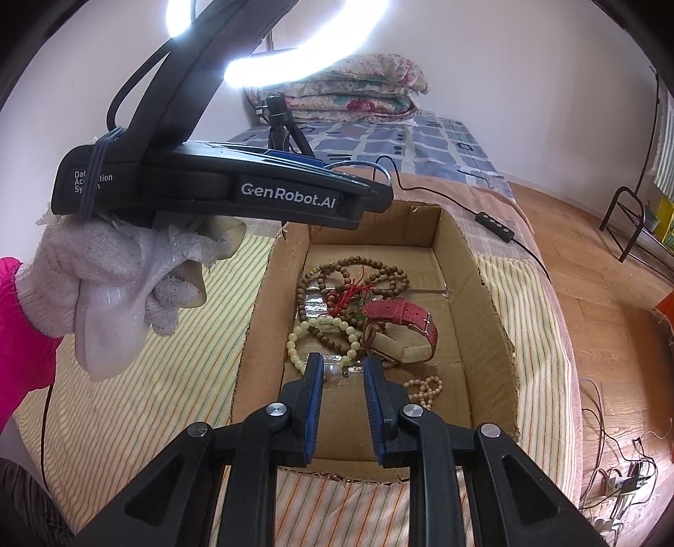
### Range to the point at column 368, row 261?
Approx. 281 mm.

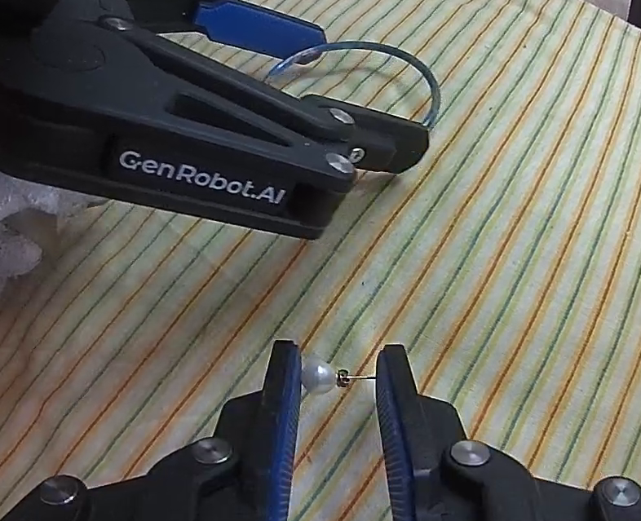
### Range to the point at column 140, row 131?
Approx. 83 mm.

